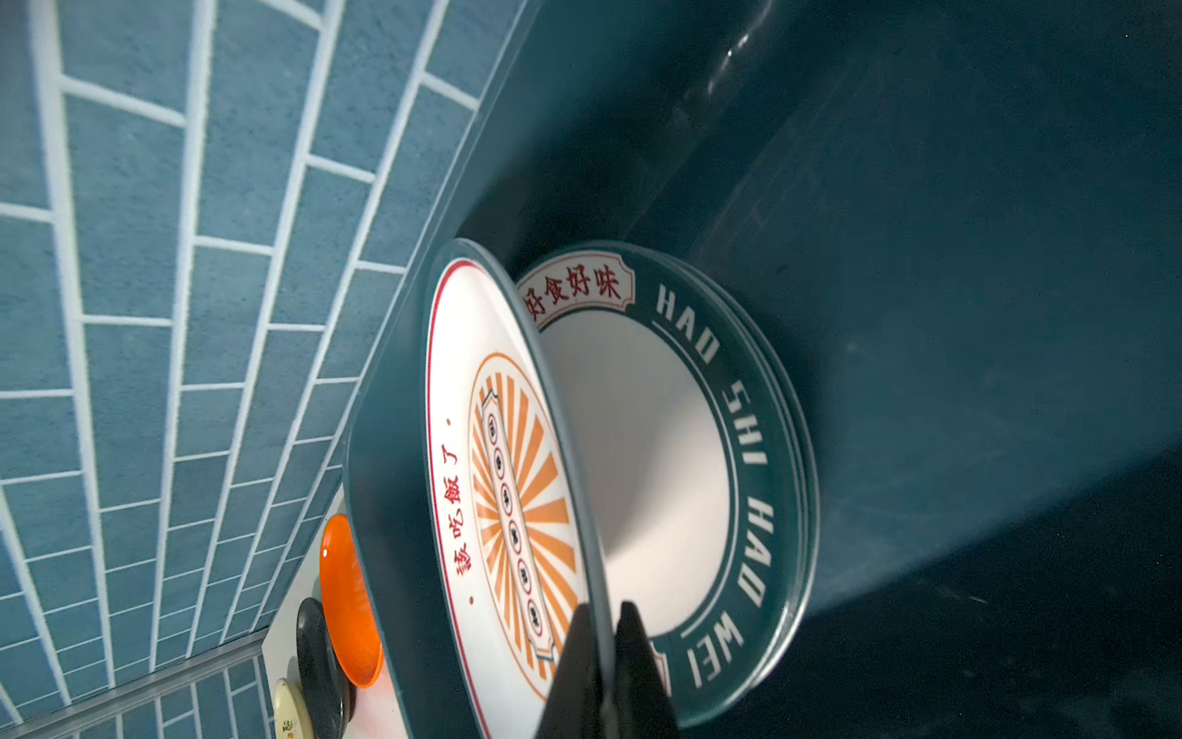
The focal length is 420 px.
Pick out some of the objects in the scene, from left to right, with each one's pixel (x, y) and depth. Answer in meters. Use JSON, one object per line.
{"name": "black bowl", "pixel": [329, 695], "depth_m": 0.479}
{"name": "orange bowl", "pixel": [354, 637], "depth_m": 0.418}
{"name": "green rimmed plate", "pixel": [703, 504], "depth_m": 0.144}

